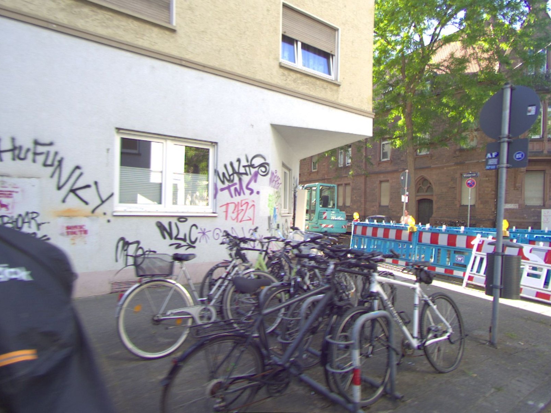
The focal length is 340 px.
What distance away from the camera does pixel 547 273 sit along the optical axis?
4.71 m

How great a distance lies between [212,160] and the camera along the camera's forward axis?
655 cm

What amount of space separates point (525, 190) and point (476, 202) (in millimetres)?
2516

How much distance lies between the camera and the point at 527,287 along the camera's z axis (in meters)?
5.99

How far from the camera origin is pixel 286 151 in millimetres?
10049

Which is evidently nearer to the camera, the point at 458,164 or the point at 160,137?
the point at 160,137

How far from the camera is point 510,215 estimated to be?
20291 mm

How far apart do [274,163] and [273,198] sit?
80 cm

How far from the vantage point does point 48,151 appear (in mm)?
4875

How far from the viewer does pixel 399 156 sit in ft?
86.9

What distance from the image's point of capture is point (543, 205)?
2002cm

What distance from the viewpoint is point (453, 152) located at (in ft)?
74.9

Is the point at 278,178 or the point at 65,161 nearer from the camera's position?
the point at 65,161

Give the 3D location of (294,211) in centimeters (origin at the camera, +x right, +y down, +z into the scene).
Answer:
(62, 14, 1096)

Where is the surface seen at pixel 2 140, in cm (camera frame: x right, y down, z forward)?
(-376, -87, 457)

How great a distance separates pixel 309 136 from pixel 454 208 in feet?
57.1

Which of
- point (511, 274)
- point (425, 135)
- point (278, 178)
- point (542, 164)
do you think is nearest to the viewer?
point (511, 274)

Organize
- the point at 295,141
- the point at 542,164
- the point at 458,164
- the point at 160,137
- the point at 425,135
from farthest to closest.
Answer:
the point at 458,164 > the point at 542,164 > the point at 425,135 > the point at 295,141 > the point at 160,137

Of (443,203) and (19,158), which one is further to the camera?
(443,203)

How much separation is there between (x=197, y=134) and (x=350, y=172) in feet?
67.9

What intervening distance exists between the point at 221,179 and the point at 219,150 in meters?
0.54

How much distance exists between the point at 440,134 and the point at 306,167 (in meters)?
18.6

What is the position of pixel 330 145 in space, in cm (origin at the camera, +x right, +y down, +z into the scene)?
(168, -183, 1058)
